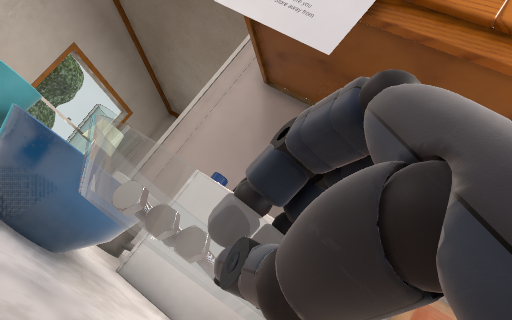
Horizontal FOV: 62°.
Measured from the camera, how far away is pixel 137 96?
5.231m

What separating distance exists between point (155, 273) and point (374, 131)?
41.8cm

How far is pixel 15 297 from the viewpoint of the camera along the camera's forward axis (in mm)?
205

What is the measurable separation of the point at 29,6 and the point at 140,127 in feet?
6.977

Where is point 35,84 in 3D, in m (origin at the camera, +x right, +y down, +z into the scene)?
(-2.111, -0.723, 4.046)

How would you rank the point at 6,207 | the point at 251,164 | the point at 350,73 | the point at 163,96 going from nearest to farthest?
1. the point at 251,164
2. the point at 6,207
3. the point at 350,73
4. the point at 163,96

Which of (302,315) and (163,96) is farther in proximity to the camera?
(163,96)

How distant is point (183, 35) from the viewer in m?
4.038

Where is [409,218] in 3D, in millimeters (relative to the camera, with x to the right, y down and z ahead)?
(25, 9, 68)

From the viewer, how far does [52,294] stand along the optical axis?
0.248 meters

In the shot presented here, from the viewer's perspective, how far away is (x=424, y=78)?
2.006 ft

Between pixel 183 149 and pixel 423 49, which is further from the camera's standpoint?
pixel 183 149

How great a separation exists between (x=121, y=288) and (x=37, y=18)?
4.069 metres

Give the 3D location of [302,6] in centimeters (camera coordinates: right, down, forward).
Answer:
(6.3, -20.7, 56.9)

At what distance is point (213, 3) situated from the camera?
131.26 inches

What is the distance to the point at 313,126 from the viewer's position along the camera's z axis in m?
0.129

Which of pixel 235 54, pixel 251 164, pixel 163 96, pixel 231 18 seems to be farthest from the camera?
pixel 163 96

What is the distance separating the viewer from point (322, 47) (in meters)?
0.531

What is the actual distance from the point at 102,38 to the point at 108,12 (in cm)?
27.4

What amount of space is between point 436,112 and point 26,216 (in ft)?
1.050

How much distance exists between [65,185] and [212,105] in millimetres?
642

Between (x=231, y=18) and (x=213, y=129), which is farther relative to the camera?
(x=231, y=18)

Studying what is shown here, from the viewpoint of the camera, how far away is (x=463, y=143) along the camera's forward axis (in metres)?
0.071
